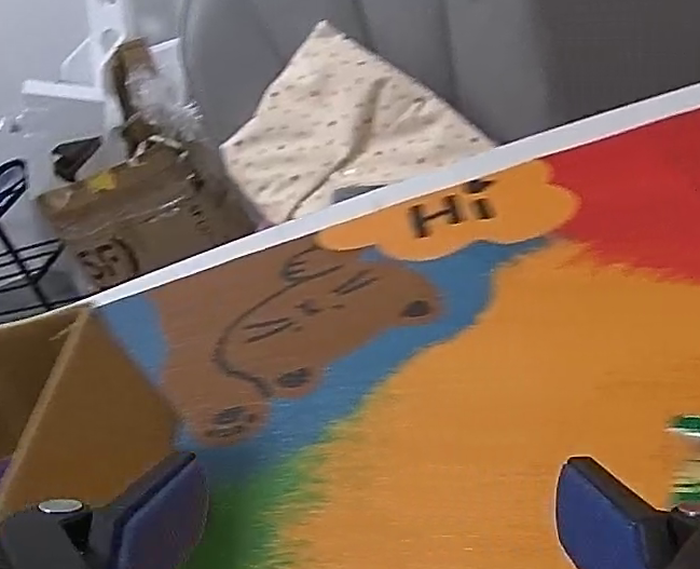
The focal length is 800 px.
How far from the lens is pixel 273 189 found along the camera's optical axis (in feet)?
3.36

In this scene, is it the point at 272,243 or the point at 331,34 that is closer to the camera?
the point at 272,243

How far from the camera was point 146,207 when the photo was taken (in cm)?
180.9

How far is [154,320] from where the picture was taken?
1.722 feet

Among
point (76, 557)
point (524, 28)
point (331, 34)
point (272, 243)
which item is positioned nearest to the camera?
point (76, 557)

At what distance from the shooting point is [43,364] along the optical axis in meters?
0.36

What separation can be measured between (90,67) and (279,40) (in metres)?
0.95

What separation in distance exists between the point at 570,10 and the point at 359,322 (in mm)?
1689

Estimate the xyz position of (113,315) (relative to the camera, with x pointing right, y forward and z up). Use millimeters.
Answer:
(-166, 551, -22)

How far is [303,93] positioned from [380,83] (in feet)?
0.33

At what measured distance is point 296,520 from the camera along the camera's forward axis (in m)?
0.34

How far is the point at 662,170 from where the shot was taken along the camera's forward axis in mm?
446

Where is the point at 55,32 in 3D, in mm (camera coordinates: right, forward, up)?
(-755, 1894, 637)

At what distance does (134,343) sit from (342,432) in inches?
7.62

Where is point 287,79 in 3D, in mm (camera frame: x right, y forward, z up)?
(-82, 1030, 267)

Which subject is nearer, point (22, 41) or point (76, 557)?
point (76, 557)

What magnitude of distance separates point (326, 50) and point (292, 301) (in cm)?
62.8

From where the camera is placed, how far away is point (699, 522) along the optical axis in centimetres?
9.1

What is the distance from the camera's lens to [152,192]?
70.32 inches

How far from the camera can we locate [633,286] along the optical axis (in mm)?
377

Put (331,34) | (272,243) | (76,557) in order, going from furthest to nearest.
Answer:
1. (331,34)
2. (272,243)
3. (76,557)

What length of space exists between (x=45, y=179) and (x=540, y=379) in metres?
1.71

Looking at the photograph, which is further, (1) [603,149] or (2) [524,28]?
(2) [524,28]
